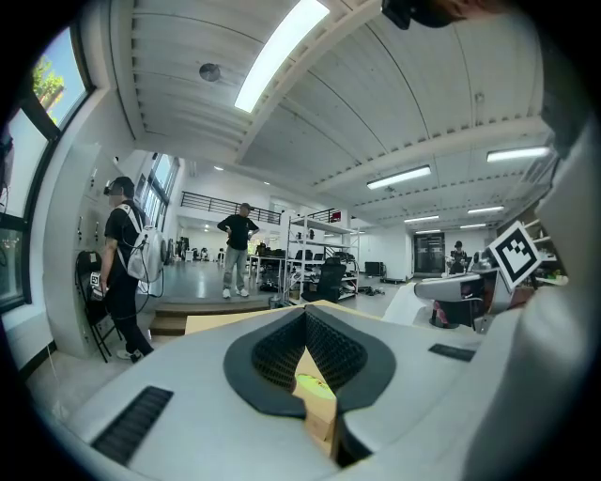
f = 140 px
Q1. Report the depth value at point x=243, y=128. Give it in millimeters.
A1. 1625 millimeters

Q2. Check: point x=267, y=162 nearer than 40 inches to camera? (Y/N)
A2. N

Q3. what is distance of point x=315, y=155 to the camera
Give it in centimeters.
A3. 222.2 centimeters

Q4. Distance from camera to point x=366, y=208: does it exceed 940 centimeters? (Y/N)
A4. N

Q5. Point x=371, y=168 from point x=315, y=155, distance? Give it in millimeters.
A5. 1007 millimeters

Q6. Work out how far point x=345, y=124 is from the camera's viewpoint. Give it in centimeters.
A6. 151.4 centimeters

